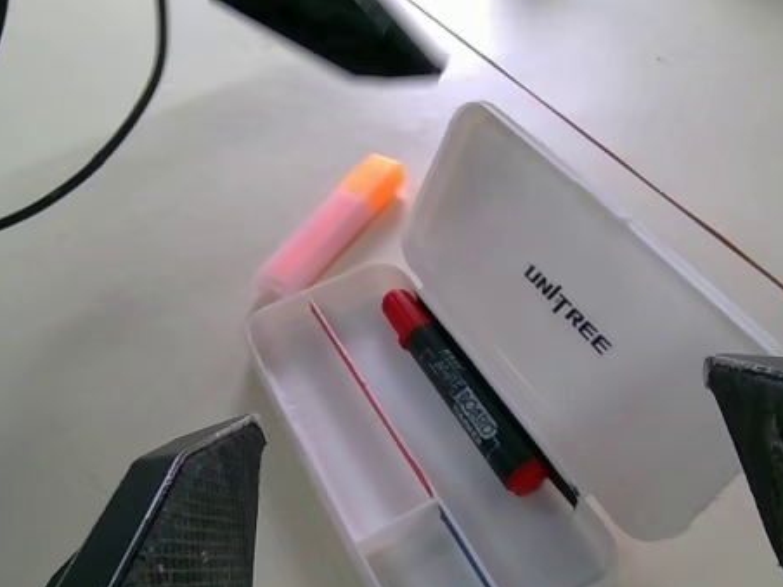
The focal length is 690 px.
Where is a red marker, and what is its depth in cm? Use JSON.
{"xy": [475, 404], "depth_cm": 29.5}
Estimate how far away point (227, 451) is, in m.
0.091
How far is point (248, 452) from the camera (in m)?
0.100
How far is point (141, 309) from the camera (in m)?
0.353
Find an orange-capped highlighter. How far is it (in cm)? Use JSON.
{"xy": [366, 191], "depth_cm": 38.5}
